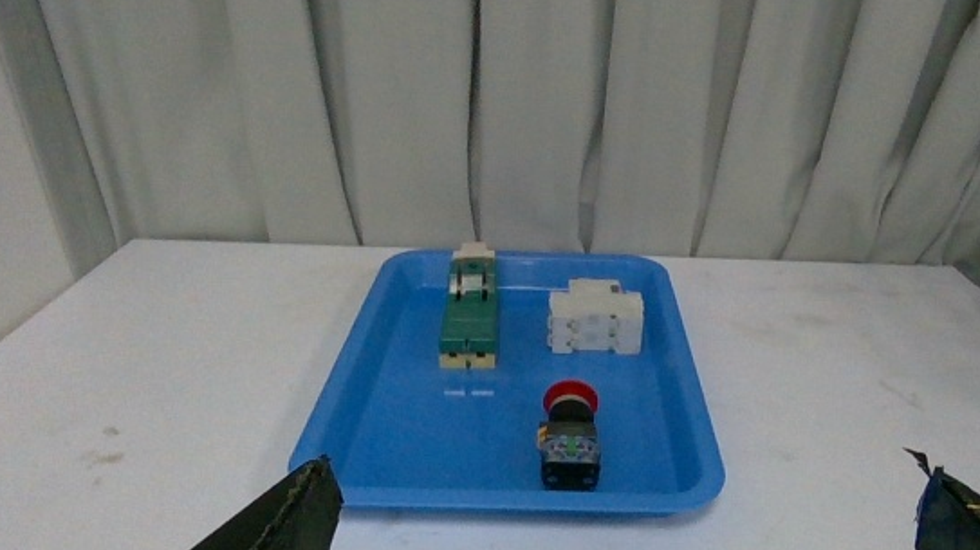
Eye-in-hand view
* **the blue tray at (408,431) side-to-side offset from the gripper axis:** Left: 4.3 inches.
* **claw tip to the button distance:** 14.1 inches.
* **fingertips to the blue tray along approach axis:** 12.5 inches.
